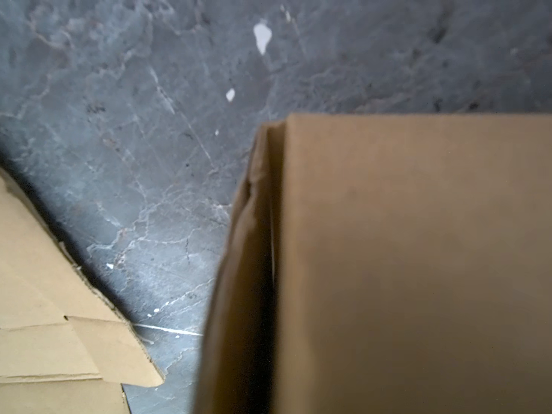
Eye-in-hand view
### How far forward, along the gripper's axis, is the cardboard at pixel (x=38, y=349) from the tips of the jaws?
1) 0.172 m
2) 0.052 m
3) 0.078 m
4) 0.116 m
2)

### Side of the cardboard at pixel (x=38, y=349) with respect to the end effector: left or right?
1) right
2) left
2)

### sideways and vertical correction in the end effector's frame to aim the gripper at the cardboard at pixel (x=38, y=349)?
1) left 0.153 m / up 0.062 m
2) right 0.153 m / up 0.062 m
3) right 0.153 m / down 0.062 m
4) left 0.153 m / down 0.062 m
4)

